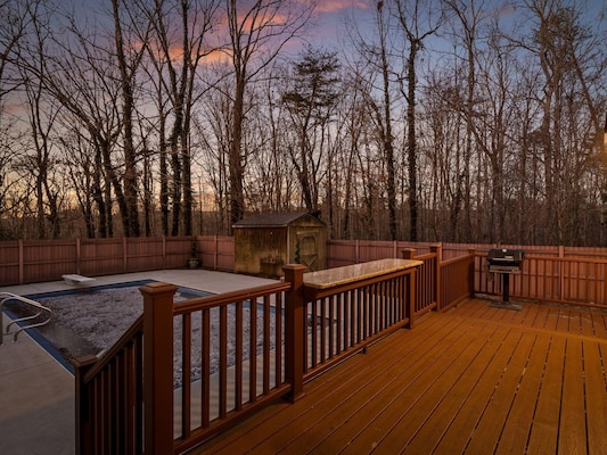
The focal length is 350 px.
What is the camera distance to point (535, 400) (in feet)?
8.10

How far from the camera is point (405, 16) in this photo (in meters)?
12.0

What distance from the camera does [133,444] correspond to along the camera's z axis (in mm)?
1853

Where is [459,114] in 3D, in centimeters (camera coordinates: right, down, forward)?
(519, -376, 1117)

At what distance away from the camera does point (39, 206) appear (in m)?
14.2

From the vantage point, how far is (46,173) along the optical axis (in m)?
13.9

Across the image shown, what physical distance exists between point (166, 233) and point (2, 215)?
5.68 meters

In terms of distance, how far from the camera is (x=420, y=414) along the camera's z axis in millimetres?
2340

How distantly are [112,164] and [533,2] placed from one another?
51.0ft

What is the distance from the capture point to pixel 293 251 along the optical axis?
34.2ft

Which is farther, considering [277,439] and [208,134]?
[208,134]

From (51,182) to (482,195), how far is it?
1622cm

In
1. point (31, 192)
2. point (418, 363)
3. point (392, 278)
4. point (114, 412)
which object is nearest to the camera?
point (114, 412)

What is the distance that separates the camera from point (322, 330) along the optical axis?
2907 mm

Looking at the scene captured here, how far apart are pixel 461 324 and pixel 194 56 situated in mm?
16346

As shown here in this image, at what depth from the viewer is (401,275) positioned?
13.3 feet

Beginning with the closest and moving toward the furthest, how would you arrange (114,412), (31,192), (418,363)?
1. (114,412)
2. (418,363)
3. (31,192)

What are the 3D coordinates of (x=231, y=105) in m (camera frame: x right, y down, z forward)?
(-3.23, -5.59, 15.99)

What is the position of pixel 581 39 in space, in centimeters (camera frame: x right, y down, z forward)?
(722, -489, 856)

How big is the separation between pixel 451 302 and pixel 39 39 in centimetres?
1630

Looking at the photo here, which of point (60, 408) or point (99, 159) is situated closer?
point (60, 408)

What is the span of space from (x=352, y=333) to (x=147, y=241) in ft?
39.6

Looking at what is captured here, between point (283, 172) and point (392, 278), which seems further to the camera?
point (283, 172)
